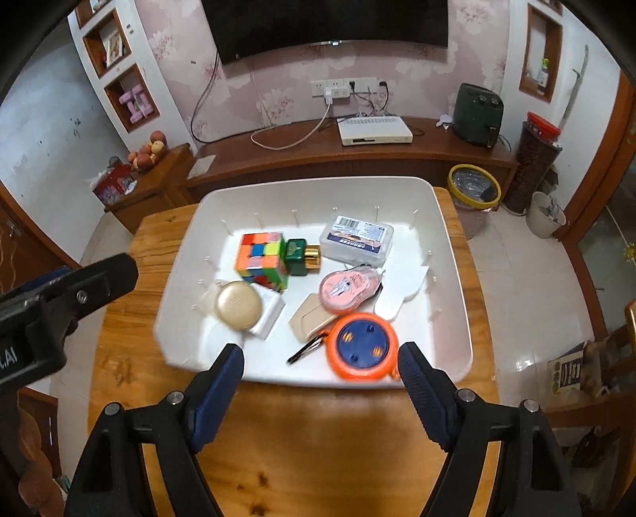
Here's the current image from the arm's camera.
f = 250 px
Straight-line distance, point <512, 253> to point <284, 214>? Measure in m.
about 1.240 metres

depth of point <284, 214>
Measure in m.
about 0.347 metres

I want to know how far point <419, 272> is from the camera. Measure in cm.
about 28.0 centimetres

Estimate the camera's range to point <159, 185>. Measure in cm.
about 87.8 centimetres

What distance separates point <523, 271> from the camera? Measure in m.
about 0.944 metres

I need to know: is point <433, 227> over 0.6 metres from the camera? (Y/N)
N

